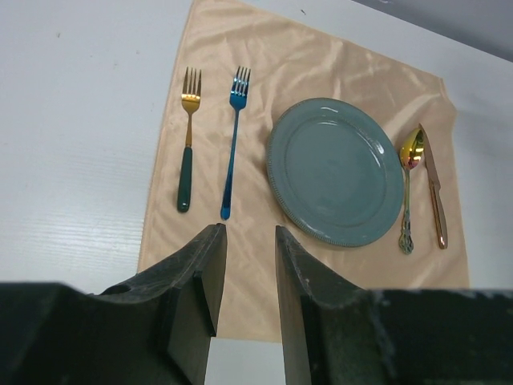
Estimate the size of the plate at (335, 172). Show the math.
Real size ≈ 21.7 cm
Edges: (300, 103), (370, 242)
Size in the image = sqrt((370 - 300)^2 + (242 - 103)^2) = 156 px
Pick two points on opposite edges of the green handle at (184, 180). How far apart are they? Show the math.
Real size ≈ 8.1 cm
Edges: (182, 212), (188, 146)
Size in the image = sqrt((188 - 182)^2 + (212 - 146)^2) = 66 px
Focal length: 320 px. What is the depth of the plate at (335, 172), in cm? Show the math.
Distance = focal length * real size / size in the image = 320 * 21.7 / 156 = 44.5 cm
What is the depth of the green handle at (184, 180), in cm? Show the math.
Distance = focal length * real size / size in the image = 320 * 8.1 / 66 = 39.3 cm
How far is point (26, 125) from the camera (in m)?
0.339
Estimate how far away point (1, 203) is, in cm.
31.1
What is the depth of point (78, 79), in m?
0.371
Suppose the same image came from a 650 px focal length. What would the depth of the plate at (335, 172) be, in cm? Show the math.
Distance = focal length * real size / size in the image = 650 * 21.7 / 156 = 90.4 cm
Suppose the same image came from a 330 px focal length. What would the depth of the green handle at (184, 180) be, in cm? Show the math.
Distance = focal length * real size / size in the image = 330 * 8.1 / 66 = 40.5 cm
